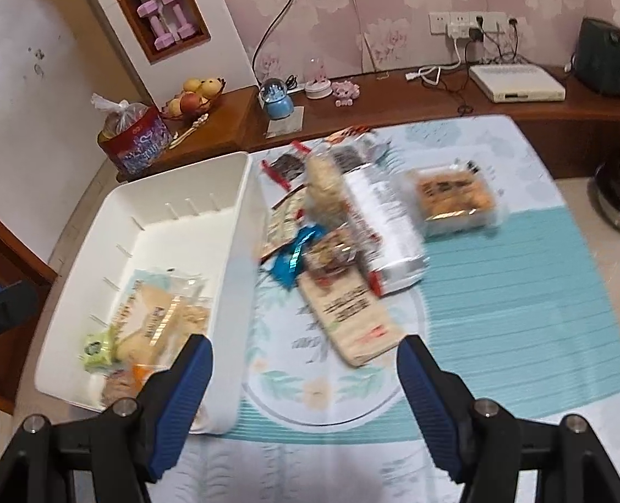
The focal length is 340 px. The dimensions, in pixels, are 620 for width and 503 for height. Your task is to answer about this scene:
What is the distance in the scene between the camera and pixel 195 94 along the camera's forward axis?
1.021 metres

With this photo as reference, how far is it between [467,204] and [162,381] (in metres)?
0.326

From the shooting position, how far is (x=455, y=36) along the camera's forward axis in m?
1.026

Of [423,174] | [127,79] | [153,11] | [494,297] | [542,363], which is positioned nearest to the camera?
[542,363]

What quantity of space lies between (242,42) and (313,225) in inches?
44.75

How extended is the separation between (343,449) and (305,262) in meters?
0.191

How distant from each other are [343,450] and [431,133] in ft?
1.413

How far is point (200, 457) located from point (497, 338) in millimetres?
305

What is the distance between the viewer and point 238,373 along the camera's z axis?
0.297 metres

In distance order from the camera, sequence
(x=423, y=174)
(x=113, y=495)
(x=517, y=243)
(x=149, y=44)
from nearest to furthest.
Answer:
(x=113, y=495) < (x=517, y=243) < (x=423, y=174) < (x=149, y=44)

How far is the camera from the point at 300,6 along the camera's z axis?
1.014 metres

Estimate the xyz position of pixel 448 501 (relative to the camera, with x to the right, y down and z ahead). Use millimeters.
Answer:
(113, 201, 199)

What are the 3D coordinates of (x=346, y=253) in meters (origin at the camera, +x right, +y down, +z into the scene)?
(0.035, 0.002, 0.319)

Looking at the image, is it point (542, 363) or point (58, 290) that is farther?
point (58, 290)

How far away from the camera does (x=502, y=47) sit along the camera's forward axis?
1.034 m

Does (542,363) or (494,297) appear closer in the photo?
(542,363)

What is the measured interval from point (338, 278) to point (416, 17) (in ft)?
3.933

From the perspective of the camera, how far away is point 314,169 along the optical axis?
35.4cm

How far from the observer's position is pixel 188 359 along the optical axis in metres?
0.098

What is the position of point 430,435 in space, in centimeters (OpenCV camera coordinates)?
(3.5, 5.3, 8.3)

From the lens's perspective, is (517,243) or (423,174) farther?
(423,174)

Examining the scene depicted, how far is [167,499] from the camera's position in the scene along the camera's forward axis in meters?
0.248

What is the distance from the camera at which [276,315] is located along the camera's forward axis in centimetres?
34.8
